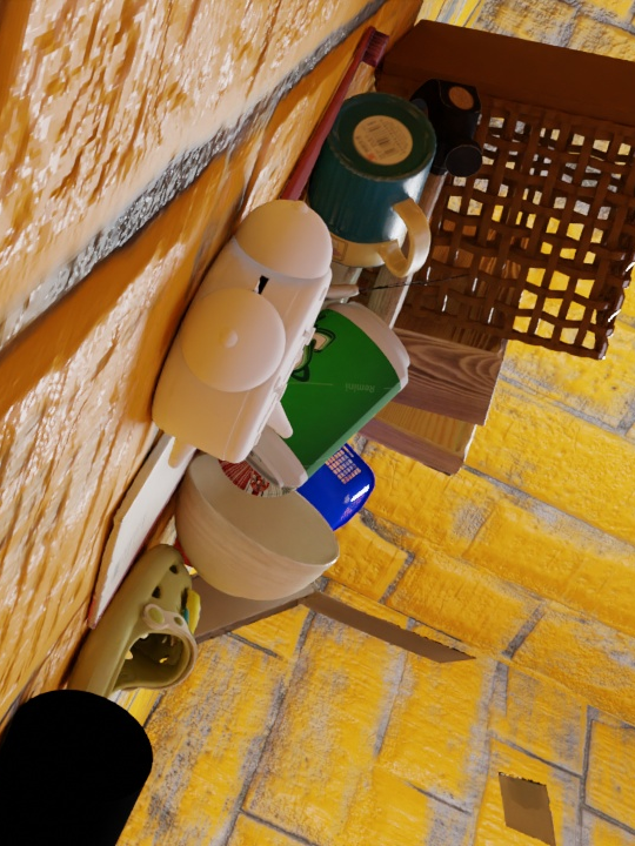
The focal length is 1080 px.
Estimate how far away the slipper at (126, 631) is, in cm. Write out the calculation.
Edge pixels: (173, 546), (78, 690)
True size across the view ≈ 13.5 cm
Size in the image = √((173 - 78)² + (690 - 546)²) = 173 px
Distance from the camera = focal length × true size / size in the image = 1080 × 13.5 / 173 = 84.3 cm
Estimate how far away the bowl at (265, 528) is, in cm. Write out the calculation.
Edge pixels: (178, 490), (337, 558)
True size across the view ≈ 14.8 cm
Size in the image = √((337 - 178)² + (558 - 490)²) = 173 px
Distance from the camera = focal length × true size / size in the image = 1080 × 14.8 / 173 = 92.4 cm
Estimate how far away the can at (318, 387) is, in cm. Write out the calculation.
Edge pixels: (245, 462), (387, 326)
True size across the view ≈ 15.2 cm
Size in the image = √((387 - 245)² + (462 - 326)²) = 197 px
Distance from the camera = focal length × true size / size in the image = 1080 × 15.2 / 197 = 83.3 cm
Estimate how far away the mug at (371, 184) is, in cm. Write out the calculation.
Edge pixels: (371, 92), (371, 267)
True size across the view ≈ 12.7 cm
Size in the image = 267 - 92 = 175 px
Distance from the camera = focal length × true size / size in the image = 1080 × 12.7 / 175 = 78.4 cm
